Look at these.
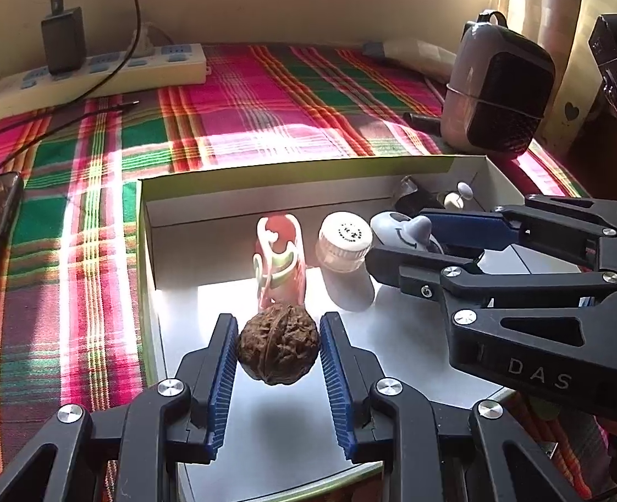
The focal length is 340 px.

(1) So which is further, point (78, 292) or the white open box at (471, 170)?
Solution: The white open box at (471, 170)
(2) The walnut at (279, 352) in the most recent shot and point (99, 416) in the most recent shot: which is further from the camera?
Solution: The walnut at (279, 352) in the most recent shot
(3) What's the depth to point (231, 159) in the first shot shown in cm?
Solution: Approximately 22.5 cm
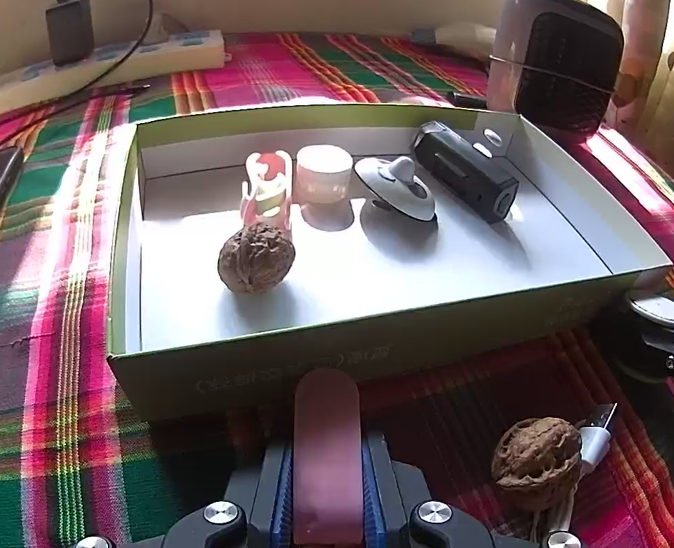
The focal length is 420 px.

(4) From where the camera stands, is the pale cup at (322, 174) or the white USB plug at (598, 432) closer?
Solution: The white USB plug
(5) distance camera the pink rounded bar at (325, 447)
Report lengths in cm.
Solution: Approximately 9.9 cm
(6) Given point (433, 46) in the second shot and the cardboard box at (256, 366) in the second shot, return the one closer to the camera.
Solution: The cardboard box at (256, 366) in the second shot
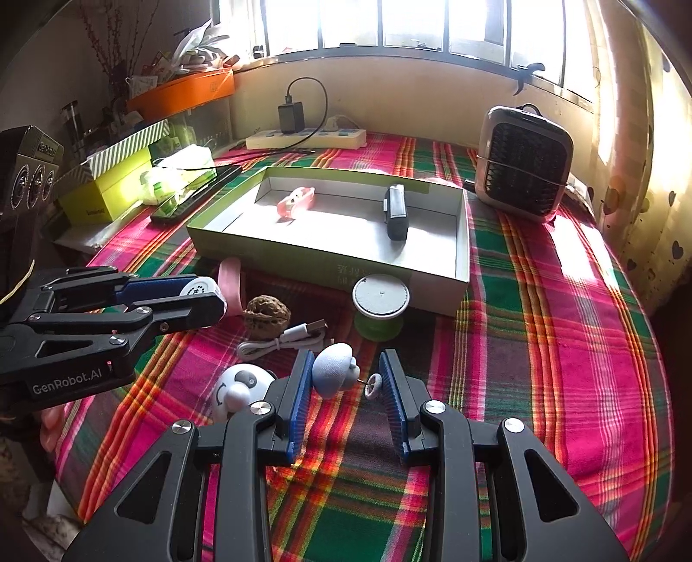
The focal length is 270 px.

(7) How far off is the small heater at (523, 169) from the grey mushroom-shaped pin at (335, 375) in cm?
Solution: Approximately 29.9 cm
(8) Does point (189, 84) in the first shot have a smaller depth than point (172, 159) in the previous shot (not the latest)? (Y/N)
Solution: N
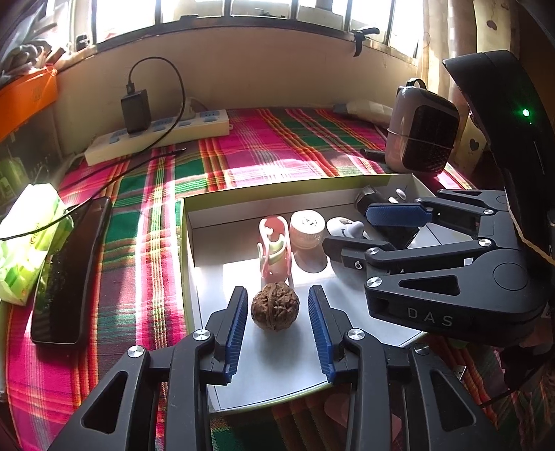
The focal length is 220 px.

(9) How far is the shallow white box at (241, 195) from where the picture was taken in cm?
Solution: Approximately 17.6 cm
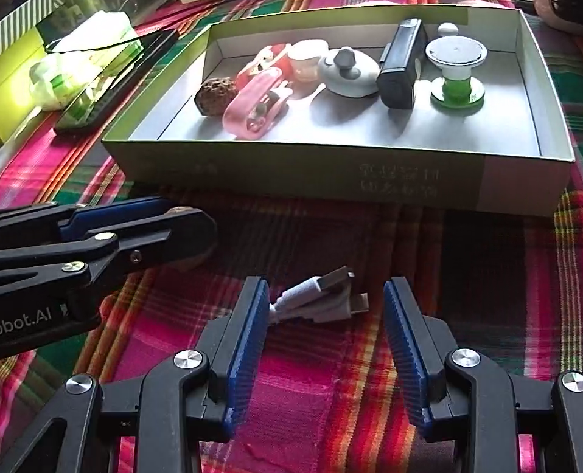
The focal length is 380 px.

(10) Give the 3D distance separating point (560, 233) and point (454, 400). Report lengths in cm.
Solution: Approximately 10.8 cm
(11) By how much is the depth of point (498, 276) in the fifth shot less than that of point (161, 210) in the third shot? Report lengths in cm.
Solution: 19.1 cm
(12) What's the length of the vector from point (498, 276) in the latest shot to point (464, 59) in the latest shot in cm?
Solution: Approximately 11.2 cm
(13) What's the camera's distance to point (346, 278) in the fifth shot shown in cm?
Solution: Approximately 13.5 cm
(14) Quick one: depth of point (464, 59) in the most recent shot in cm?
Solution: Approximately 16.3 cm
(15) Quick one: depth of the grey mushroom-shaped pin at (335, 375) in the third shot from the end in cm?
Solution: Approximately 10.4 cm
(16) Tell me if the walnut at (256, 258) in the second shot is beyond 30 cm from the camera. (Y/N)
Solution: N
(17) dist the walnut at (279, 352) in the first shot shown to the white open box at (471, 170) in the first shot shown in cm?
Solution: Approximately 21.1 cm
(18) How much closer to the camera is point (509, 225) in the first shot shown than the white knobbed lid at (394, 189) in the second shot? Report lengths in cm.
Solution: 4.7 cm
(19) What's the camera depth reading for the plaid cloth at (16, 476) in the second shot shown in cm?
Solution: Approximately 9.8 cm
